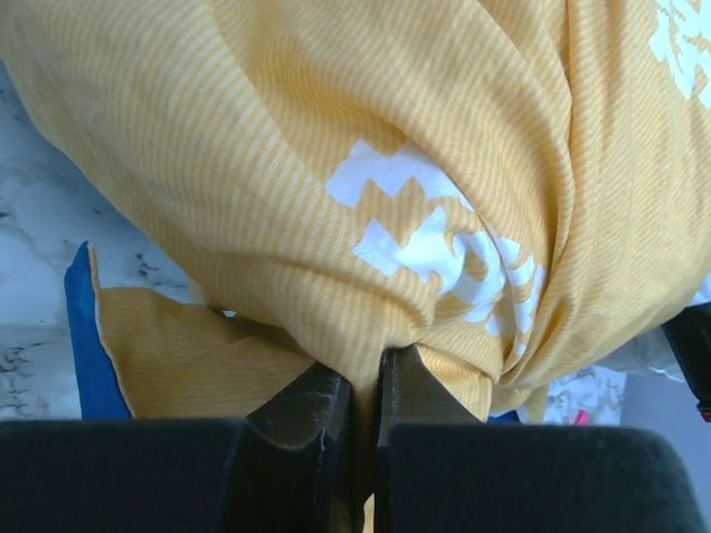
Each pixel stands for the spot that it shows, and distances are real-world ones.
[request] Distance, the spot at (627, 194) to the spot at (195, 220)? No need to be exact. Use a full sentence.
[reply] The Euclidean distance from the spot at (627, 194) to the spot at (195, 220) measures 137 millimetres.
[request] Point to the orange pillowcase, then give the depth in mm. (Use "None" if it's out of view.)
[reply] (423, 165), 118 millimetres
